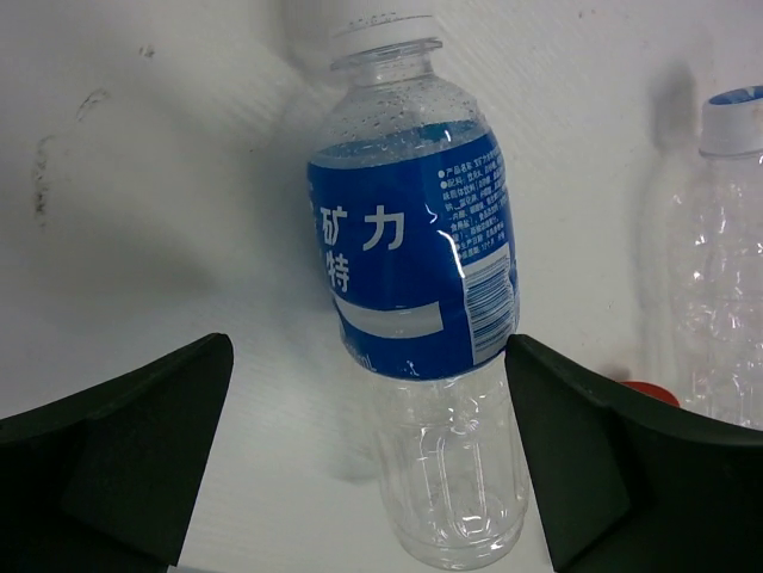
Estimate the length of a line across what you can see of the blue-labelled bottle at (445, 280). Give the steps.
Real size ~ 5.6 cm
Edge pixels: (332, 295), (515, 271)
Size in pixels = sqrt((515 - 332)**2 + (295 - 271)**2) = 185 px
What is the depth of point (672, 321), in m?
0.280
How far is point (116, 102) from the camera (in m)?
0.136
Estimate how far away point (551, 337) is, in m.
0.242
